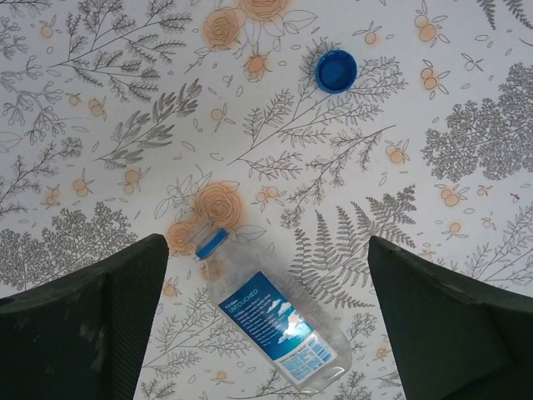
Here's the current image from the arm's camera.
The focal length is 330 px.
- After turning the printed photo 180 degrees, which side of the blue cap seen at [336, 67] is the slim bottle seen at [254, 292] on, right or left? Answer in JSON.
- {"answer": "right"}
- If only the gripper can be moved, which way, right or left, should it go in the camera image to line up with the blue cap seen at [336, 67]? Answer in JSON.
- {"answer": "right"}
